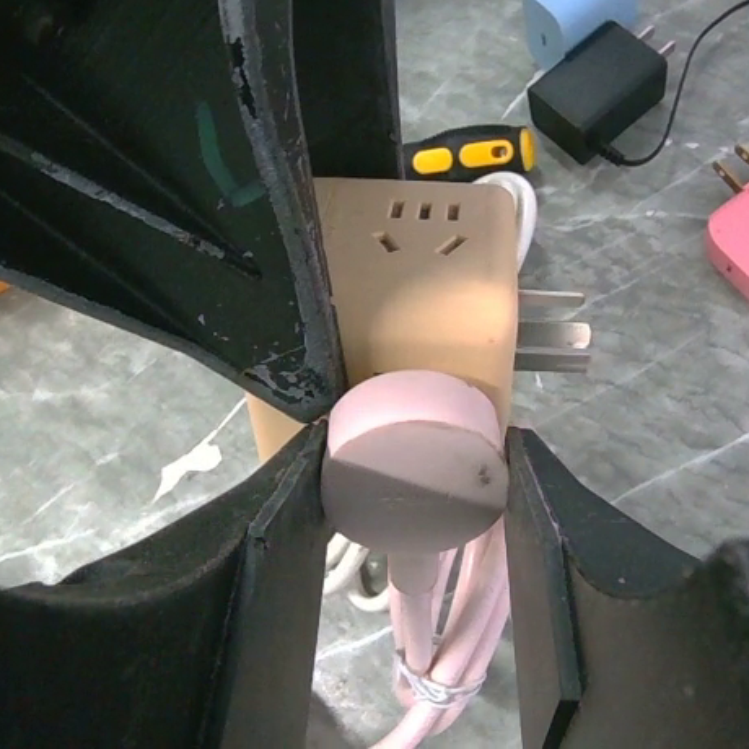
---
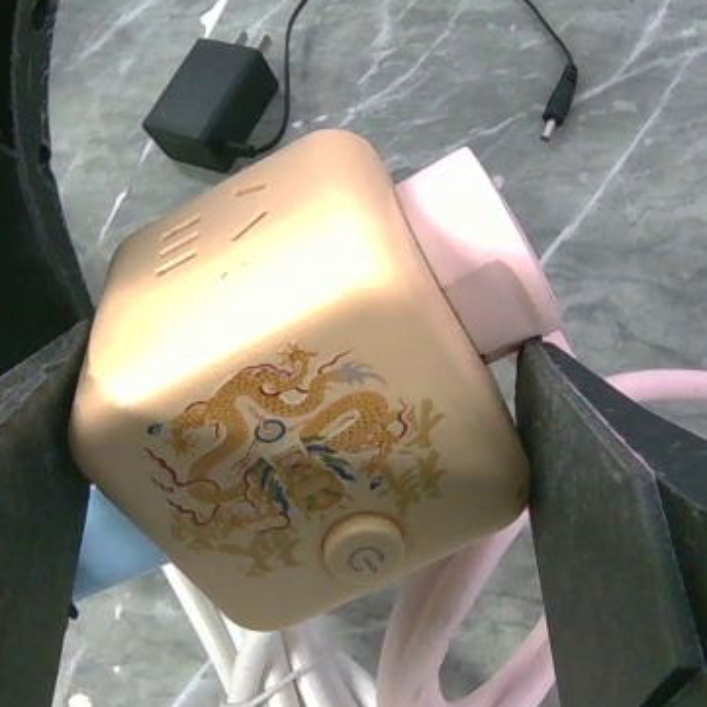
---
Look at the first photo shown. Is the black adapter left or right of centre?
Right.
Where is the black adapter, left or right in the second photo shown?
Left.
